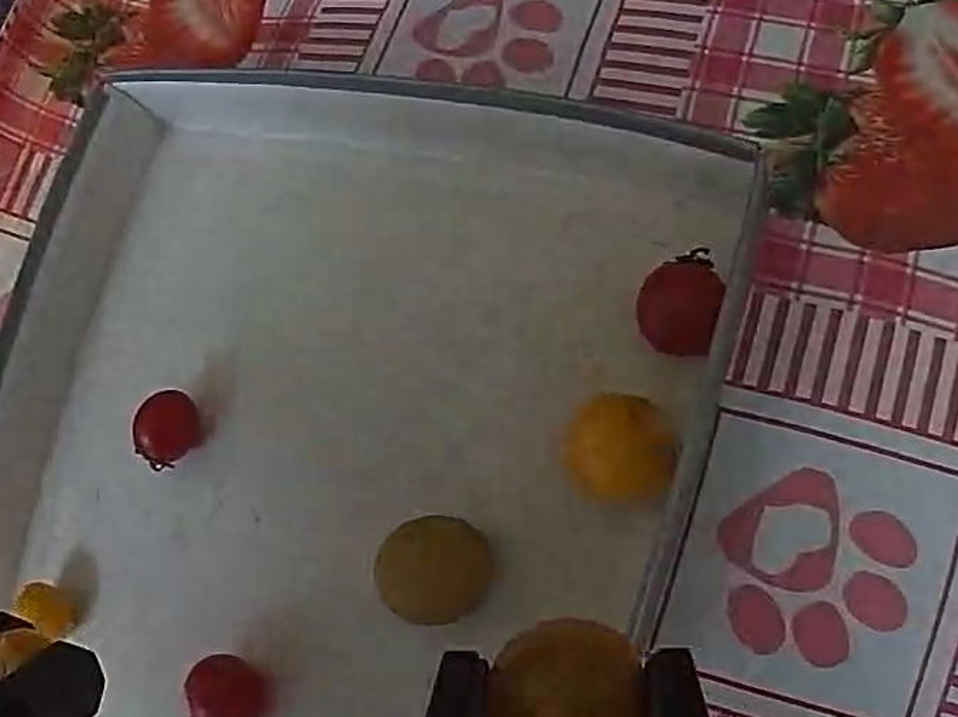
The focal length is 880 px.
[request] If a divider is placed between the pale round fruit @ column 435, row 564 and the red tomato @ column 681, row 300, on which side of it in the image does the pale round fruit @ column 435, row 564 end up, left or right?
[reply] left
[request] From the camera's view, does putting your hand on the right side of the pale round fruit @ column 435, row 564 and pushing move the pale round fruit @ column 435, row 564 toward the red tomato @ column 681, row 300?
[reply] no
